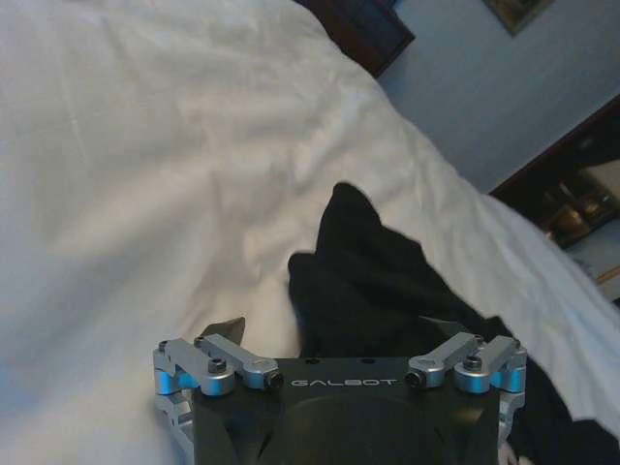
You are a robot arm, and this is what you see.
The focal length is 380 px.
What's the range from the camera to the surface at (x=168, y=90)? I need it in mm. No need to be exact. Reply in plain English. The surface at (x=168, y=90) has a depth from the camera of 293mm.
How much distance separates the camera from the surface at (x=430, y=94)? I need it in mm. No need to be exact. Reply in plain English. The surface at (x=430, y=94) sits 3196mm from the camera.
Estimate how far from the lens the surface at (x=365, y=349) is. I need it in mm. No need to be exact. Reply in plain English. From where the picture was taken, the surface at (x=365, y=349) is about 236mm away.
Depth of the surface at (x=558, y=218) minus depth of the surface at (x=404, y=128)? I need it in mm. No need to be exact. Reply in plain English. Relative to the surface at (x=404, y=128), the surface at (x=558, y=218) is further back by 1216mm.
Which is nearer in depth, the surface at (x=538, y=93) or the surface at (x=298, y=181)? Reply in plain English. Looking at the surface at (x=538, y=93) and the surface at (x=298, y=181), the camera sits closer to the surface at (x=298, y=181).
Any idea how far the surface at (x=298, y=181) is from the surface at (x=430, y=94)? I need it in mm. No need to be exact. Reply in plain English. The distance of the surface at (x=298, y=181) from the surface at (x=430, y=94) is about 3201mm.
